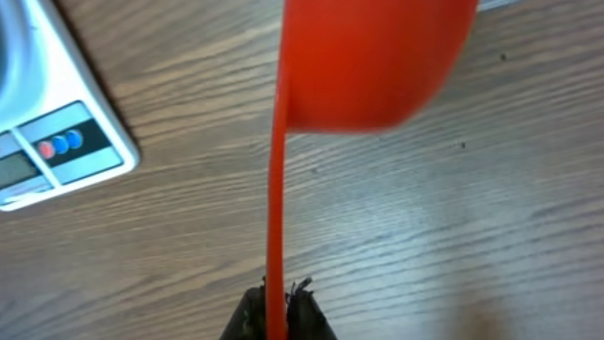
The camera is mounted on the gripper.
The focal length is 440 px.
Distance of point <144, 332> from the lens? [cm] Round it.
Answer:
42 centimetres
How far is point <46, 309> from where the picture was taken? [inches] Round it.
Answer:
17 inches
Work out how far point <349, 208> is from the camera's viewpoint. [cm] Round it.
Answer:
31 centimetres
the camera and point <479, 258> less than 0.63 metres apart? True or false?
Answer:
True
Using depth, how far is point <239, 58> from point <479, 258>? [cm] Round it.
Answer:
21 centimetres
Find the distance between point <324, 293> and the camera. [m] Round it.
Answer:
0.35 metres
